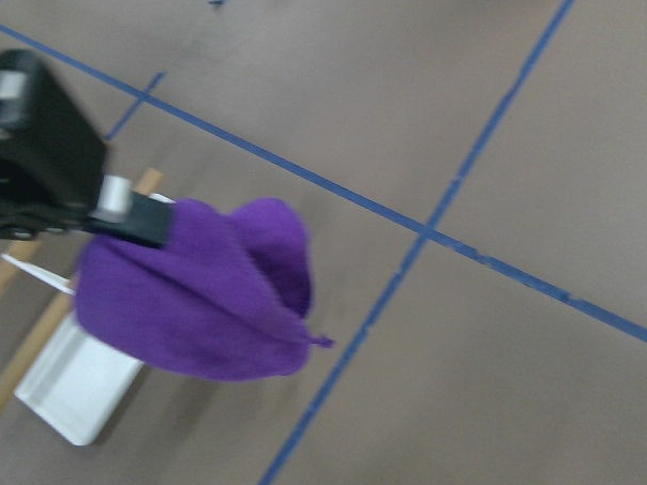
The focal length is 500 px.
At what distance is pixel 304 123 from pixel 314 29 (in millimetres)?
134

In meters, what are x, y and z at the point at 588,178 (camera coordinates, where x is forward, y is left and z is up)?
(0.432, -0.232, 0.056)

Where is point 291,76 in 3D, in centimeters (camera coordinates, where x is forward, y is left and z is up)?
(56.6, 3.6, 19.0)

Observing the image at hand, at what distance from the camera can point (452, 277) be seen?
429 mm

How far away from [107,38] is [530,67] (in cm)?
54.7

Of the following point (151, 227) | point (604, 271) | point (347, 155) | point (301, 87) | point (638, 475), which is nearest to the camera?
point (151, 227)

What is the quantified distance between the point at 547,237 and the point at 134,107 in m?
0.49

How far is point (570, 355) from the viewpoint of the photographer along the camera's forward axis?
382mm

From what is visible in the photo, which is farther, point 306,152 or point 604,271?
point 306,152

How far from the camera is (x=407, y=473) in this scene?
14.94 inches

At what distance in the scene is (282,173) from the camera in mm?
517

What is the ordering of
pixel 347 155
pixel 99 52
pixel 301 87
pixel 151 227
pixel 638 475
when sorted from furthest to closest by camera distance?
pixel 99 52 > pixel 301 87 > pixel 347 155 > pixel 638 475 > pixel 151 227

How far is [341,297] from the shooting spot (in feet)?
1.47

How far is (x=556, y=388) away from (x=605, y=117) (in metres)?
0.25

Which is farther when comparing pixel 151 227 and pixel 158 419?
pixel 158 419

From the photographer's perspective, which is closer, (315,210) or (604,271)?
(604,271)

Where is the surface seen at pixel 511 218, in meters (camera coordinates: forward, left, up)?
(0.436, -0.166, 0.021)

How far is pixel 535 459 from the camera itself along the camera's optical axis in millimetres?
361

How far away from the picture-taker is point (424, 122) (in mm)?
497

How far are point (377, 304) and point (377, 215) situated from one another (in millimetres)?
87

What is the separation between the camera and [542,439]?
36.5 cm

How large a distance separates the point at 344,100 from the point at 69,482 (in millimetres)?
457

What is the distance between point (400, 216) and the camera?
18.28 inches
